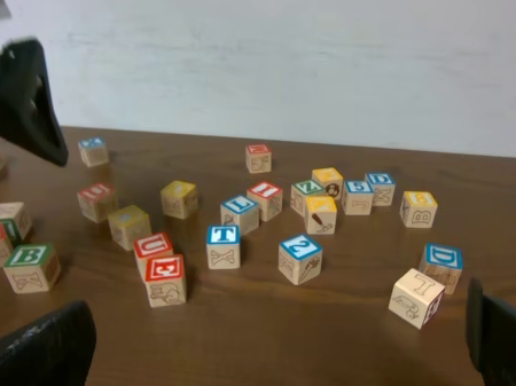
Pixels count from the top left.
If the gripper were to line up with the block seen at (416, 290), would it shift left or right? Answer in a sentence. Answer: That's right.
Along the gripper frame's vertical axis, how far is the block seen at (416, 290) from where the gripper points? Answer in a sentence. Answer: Shift 0.119 m down.
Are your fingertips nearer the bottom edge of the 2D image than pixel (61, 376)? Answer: No.
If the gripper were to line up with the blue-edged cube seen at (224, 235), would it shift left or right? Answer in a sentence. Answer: That's left.
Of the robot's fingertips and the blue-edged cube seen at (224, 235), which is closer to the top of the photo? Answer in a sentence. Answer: The blue-edged cube seen at (224, 235) is closer to the top edge than the robot's fingertips.
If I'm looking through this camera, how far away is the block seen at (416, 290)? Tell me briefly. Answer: 0.298 m from the camera.
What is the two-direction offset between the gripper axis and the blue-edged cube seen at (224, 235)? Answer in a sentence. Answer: Shift 0.051 m left and 0.104 m down.
